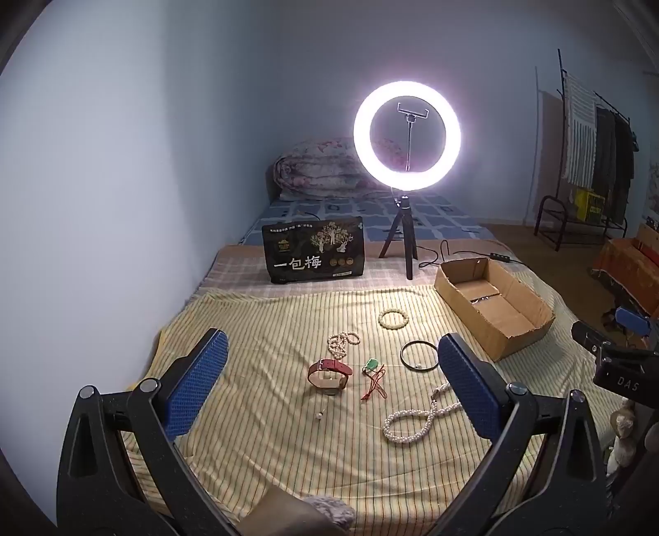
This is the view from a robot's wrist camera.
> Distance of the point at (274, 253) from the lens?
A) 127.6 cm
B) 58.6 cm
B)
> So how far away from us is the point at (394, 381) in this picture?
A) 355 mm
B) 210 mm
A)
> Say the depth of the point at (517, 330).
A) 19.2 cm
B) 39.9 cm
B)
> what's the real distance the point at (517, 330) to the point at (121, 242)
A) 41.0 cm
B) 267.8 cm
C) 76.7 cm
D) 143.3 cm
C)
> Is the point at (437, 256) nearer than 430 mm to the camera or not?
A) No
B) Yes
A)
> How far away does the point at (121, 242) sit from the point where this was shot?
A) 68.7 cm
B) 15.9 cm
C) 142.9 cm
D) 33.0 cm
D)
